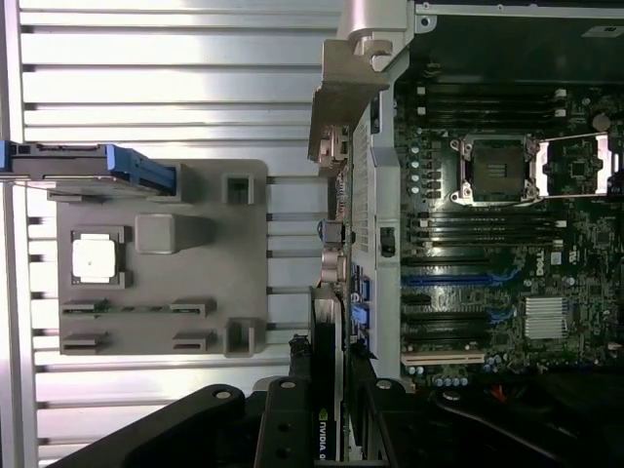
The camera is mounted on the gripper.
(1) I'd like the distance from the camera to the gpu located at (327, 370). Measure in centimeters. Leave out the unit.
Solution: 14
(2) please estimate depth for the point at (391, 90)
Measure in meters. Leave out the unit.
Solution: 0.26
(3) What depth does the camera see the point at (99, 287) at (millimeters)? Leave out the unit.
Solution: 389
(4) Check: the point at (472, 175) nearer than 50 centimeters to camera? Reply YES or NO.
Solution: YES
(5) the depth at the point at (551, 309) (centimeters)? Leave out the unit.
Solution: 41
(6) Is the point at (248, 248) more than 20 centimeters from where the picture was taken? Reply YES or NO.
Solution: YES
